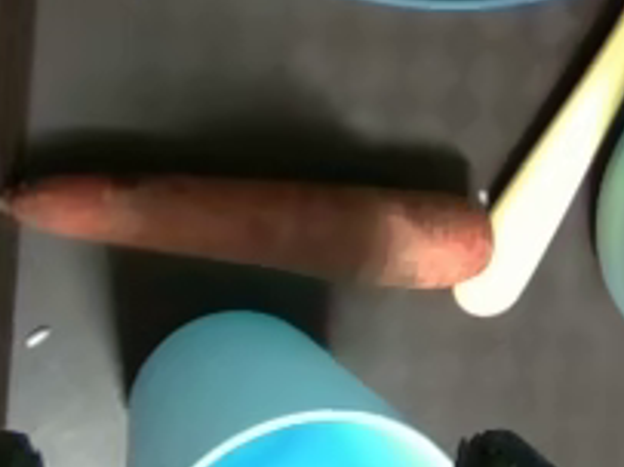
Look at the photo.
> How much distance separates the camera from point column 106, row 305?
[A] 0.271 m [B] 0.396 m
A
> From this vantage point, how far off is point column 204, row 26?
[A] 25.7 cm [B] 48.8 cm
A
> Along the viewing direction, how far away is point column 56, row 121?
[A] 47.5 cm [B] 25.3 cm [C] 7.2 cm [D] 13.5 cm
B
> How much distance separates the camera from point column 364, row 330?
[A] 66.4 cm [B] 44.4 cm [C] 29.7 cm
C
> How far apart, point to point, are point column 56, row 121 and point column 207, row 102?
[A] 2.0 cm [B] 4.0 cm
B
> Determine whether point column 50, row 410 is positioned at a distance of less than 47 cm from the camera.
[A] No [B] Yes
B
